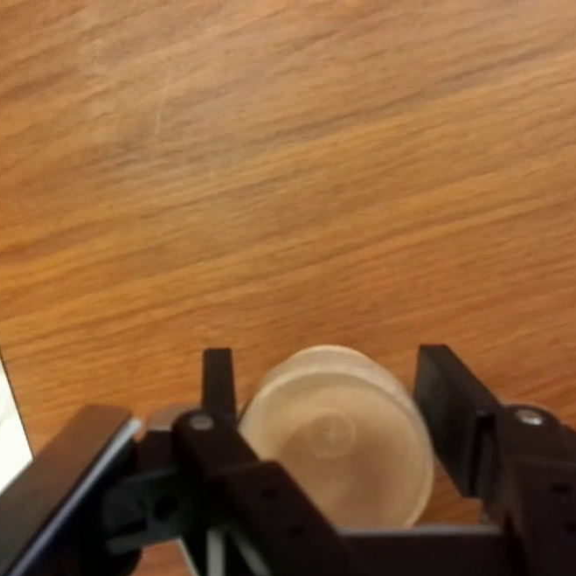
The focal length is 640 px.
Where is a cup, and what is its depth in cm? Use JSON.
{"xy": [331, 420], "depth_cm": 15.6}
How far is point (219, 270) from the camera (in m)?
0.234
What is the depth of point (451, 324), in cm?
22.1
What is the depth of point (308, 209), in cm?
22.6
